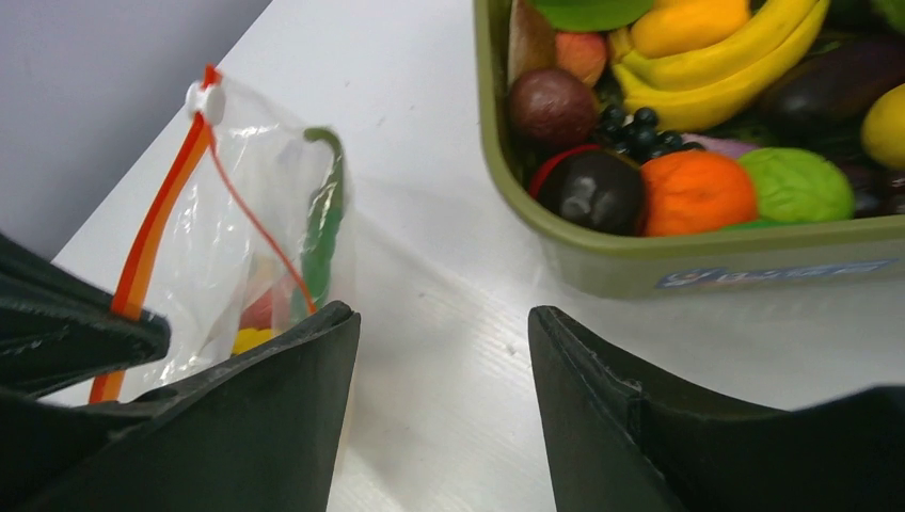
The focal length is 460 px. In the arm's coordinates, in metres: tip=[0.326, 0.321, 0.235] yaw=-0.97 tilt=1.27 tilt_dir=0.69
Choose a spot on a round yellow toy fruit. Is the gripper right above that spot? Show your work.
Round yellow toy fruit: at (877, 130)
Going straight down, the gripper lands at: (519, 386)
Error right in the image ≈ 0.235 m
Error up in the image ≈ 0.138 m
Image right, in the arm's axes = (cos(yaw), sin(yaw)) = (cos(-0.97), sin(-0.97)) = (0.565, -0.825)
Image up, in the arm's axes = (-sin(yaw), cos(yaw)) = (0.825, 0.565)
Move = error right × image right + error up × image up = 0.235 × (0.565, -0.825) + 0.138 × (0.825, 0.565) = (0.247, -0.116) m
Target = tip + move = (0.326, 0.321) + (0.247, -0.116) = (0.573, 0.205) m
Distance to move = √(0.247² + (-0.116)²) = 0.273 m
Lined up (within 0.02 m)? 0.273 ≥ 0.02, so no
